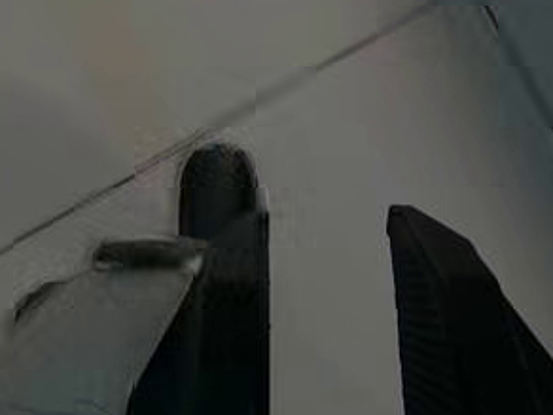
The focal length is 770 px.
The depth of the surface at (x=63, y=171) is 63.5 centimeters.
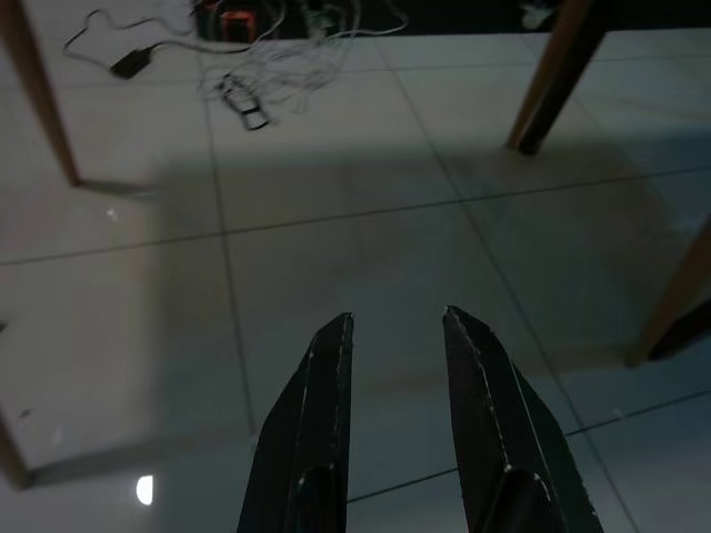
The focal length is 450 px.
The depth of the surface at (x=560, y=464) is 6.9 centimeters.
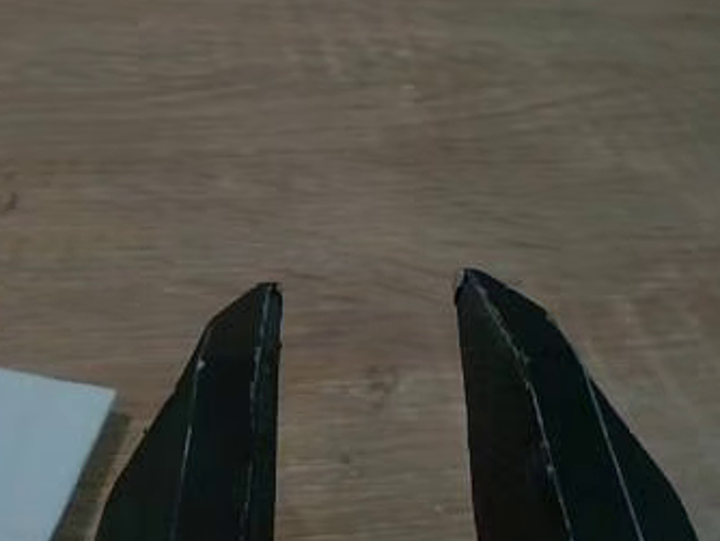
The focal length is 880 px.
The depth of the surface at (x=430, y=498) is 16.4 centimeters.
